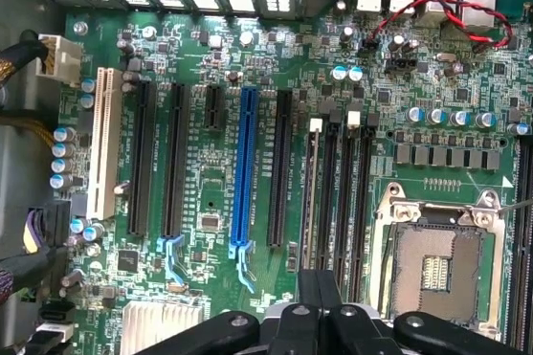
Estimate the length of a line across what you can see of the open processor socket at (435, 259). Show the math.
Physical size ≈ 7.7 cm
Opposite edges: (371, 255), (502, 264)
Size in pixels = √((502 - 371)² + (264 - 255)²) = 131 px
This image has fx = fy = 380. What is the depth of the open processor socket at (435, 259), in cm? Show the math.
Depth = focal length × physical size / size in pixels = 380 × 7.7 / 131 = 22.3 cm
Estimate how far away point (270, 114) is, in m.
0.224
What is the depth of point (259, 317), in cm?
22.3
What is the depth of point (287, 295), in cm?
22.3
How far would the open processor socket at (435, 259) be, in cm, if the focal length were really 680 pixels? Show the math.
Depth = focal length × physical size / size in pixels = 680 × 7.7 / 131 = 40.0 cm
